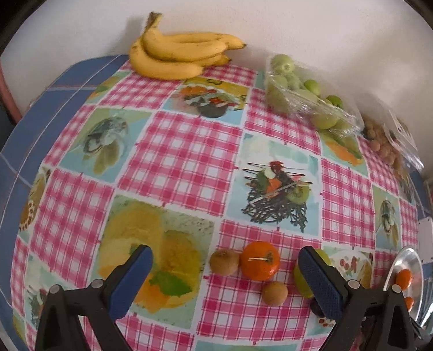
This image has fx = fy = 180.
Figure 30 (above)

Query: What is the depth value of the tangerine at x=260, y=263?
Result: 5.1 in.
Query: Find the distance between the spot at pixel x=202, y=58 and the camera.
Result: 10.1 in.
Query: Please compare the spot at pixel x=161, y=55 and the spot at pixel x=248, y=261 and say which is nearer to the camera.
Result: The spot at pixel x=248, y=261.
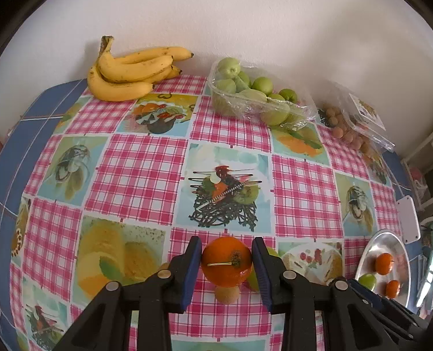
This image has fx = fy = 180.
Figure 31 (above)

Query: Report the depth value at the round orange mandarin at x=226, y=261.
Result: 4.0 in.
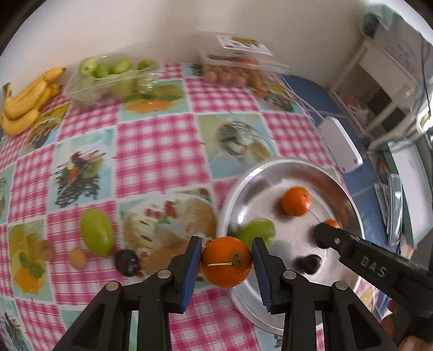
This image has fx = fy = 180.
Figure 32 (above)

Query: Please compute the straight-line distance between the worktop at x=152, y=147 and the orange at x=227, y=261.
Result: 7.4 in.
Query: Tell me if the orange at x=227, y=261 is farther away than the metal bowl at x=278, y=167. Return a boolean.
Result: False
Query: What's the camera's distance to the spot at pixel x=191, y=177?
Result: 8.8 in.
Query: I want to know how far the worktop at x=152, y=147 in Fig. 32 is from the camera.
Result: 9.1 in.
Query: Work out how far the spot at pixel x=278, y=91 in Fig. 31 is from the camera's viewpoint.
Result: 12.7 in.
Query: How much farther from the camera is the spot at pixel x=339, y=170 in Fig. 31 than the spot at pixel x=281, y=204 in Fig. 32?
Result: 1.6 in.
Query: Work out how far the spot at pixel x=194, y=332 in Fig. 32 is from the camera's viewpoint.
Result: 5.3 in.
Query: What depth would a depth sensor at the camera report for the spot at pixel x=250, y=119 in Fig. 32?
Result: 11.5 in.
